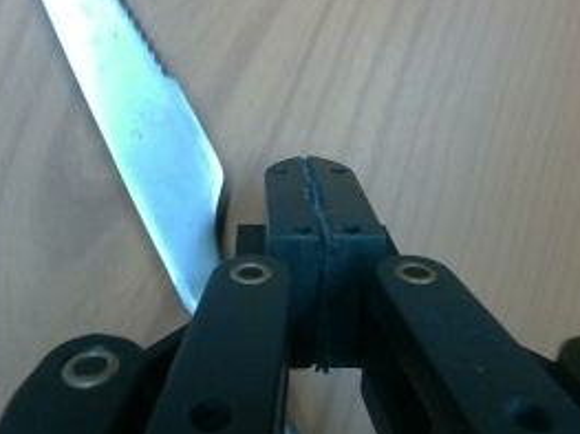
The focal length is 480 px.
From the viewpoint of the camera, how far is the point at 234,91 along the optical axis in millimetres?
118

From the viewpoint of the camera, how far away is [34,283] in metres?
0.106

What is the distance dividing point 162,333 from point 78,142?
0.160 ft

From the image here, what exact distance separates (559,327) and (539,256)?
0.064 feet

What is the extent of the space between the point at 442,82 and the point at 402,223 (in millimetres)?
39

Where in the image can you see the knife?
(144, 120)

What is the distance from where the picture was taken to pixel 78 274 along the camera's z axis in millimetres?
108

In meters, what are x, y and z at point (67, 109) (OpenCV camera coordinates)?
(-0.052, -0.025, 0.110)

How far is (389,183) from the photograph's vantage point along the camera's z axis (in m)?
0.124

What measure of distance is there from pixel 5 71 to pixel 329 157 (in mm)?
79

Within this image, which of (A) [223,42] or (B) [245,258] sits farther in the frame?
(A) [223,42]

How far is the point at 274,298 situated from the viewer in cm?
6.9

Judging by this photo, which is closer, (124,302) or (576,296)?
(124,302)

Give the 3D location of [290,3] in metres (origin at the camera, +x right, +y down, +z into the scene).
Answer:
(0.000, -0.054, 0.121)

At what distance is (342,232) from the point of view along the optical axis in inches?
3.18

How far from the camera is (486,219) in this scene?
12.8 centimetres

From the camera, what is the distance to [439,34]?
0.129m
